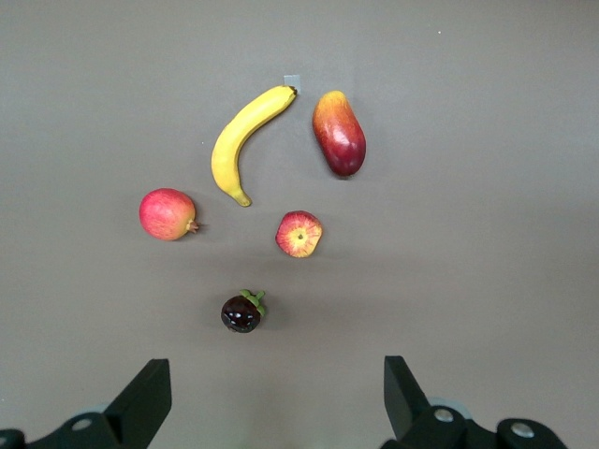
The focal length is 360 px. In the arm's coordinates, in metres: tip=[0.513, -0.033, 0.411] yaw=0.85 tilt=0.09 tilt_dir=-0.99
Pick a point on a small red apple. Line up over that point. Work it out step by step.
Small red apple: at (300, 228)
Where the gripper would land: (301, 228)
Offset right in the image ≈ 0.000 m
Offset up in the image ≈ 0.000 m
Image right, in the arm's axes = (cos(yaw), sin(yaw)) = (cos(0.85), sin(0.85)) = (0.660, 0.751)
Image up, in the arm's axes = (-sin(yaw), cos(yaw)) = (-0.751, 0.660)
Move = offset right × image right + offset up × image up = 0.000 × (0.660, 0.751) + 0.000 × (-0.751, 0.660) = (0.000, 0.000) m
Target = tip + move = (0.513, -0.033) + (0.000, 0.000) = (0.513, -0.033) m
Length of the move = √(0.000² + 0.000²) = 0.000 m
Lined up already (within 0.02 m)? 0.000 < 0.02, so yes
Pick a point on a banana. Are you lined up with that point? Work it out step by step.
Banana: at (273, 102)
Where the gripper would land: (301, 228)
Offset right in the image ≈ -0.035 m
Offset up in the image ≈ 0.178 m
Image right, in the arm's axes = (cos(yaw), sin(yaw)) = (cos(0.85), sin(0.85)) = (0.660, 0.751)
Image up, in the arm's axes = (-sin(yaw), cos(yaw)) = (-0.751, 0.660)
Move = offset right × image right + offset up × image up = -0.035 × (0.660, 0.751) + 0.178 × (-0.751, 0.660) = (-0.157, 0.091) m
Target = tip + move = (0.513, -0.033) + (-0.157, 0.091) = (0.356, 0.058) m
Length of the move = √((-0.157)² + 0.091²) = 0.181 m
Lined up (within 0.02 m)? 0.181 ≥ 0.02, so no
